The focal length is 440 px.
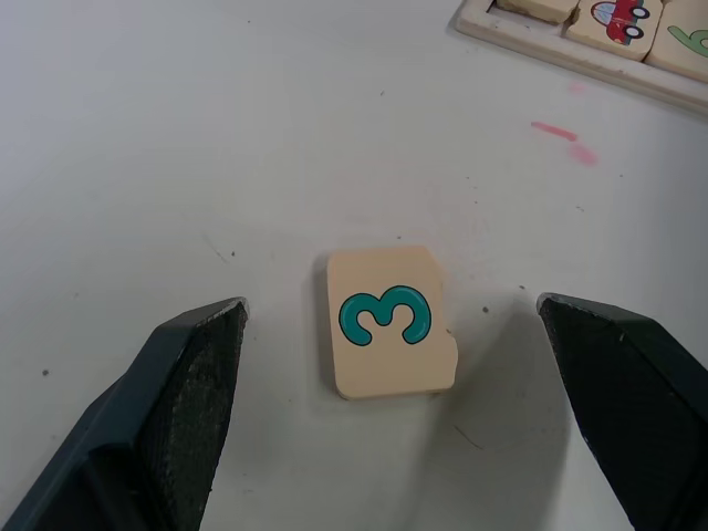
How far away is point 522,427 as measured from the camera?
9.3cm

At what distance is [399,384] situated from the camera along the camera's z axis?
0.307 ft

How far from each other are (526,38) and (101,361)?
160mm

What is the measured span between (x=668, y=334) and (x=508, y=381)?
0.035 meters

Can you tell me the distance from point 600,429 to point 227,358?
71 mm

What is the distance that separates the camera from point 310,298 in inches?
4.08

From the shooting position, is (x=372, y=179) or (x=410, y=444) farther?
(x=372, y=179)

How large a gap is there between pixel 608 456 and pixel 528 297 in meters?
0.040

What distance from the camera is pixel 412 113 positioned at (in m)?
0.133

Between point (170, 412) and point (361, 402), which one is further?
point (361, 402)

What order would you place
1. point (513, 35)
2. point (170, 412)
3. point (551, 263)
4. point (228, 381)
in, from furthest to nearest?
point (513, 35) > point (551, 263) > point (228, 381) > point (170, 412)

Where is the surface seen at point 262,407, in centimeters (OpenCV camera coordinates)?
(-1.9, 3.0, 9.2)

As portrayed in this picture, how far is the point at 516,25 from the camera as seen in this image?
0.150 m

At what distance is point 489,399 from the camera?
0.095 meters

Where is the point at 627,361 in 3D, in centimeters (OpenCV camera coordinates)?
(4.5, 1.6, 7.0)

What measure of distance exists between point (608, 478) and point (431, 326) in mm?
43

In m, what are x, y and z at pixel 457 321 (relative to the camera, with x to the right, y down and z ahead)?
(0.024, 0.013, 0.103)

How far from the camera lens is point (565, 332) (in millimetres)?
89

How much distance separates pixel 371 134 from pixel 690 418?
3.96 inches

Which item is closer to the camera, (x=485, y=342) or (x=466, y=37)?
(x=485, y=342)

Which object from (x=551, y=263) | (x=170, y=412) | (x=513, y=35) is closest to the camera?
(x=170, y=412)

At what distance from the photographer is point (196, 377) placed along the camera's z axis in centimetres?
7.0

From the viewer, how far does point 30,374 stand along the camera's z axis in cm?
9.4
